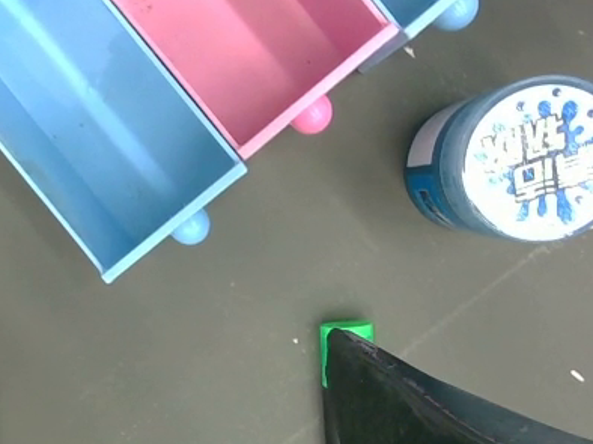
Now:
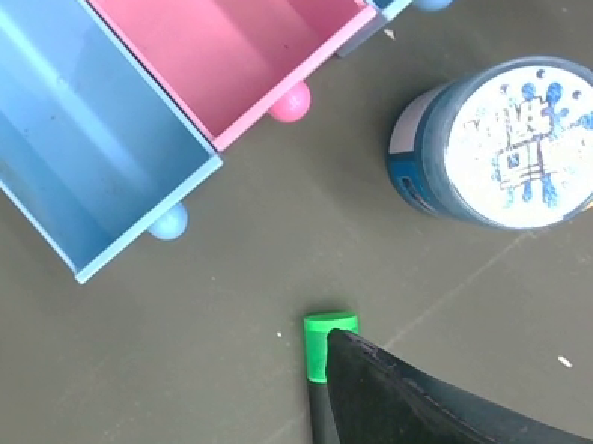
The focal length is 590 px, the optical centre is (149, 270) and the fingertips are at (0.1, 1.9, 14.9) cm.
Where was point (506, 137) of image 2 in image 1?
[521, 152]
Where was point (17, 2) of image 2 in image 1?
[51, 13]
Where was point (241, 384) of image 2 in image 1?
[257, 389]
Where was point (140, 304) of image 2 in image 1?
[161, 307]
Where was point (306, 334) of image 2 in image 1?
[321, 341]
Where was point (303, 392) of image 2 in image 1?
[317, 398]
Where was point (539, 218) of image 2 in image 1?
[552, 232]
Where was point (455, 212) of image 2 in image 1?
[470, 224]
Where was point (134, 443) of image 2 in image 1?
out of view
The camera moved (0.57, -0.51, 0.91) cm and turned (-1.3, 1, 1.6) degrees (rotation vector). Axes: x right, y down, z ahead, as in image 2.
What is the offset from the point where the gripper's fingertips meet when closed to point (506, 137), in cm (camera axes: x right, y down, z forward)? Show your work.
In image 1: (521, 152)
Lens distortion: small
Corrected for the turn = (521, 152) rotated by (1.3, -1, -1.6) degrees = (505, 129)
Parallax in y = 129 - 137 = -8 px, too small to triangulate
Depth: about 21.6 cm
Right of the camera = (x - centre x) * depth / focal length = (506 - 149) * 21.6 / 590 = 13.1 cm
Down from the camera = (y - centre y) * depth / focal length = (137 - 270) * 21.6 / 590 = -4.9 cm
From the fingertips = (right, down, depth) - fingertips = (13.1, -4.9, 21.6) - (0.1, 1.9, 14.9) = (13.0, -6.8, 6.7) cm
If I closed now, would that point be between the fingertips? no
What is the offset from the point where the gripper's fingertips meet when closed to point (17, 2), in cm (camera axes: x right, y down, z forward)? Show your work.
In image 1: (51, 13)
Lens distortion: small
Corrected for the turn = (51, 13) rotated by (1.3, -1, -1.6) degrees = (32, -1)
Parallax in x = 32 - 17 = 15 px
Pixels from centre = 32 - 149 = -117 px
Depth = (focal length * move right - pixels from centre * move ahead) / parallax = (590 * 0.57 - (-117) * 0.91) / 15 = (336.3 - (-106.47)) / 15 = 442.77 / 15 = 29.5 cm
Right of the camera = (x - centre x) * depth / focal length = (17 - 149) * 29.5 / 590 = -6.6 cm
Down from the camera = (y - centre y) * depth / focal length = (2 - 270) * 29.5 / 590 = -13.4 cm
From the fingertips = (right, down, depth) - fingertips = (-6.6, -13.4, 29.5) - (0.1, 1.9, 14.9) = (-6.7, -15.3, 14.6) cm
If I closed now, would that point be between the fingertips? no
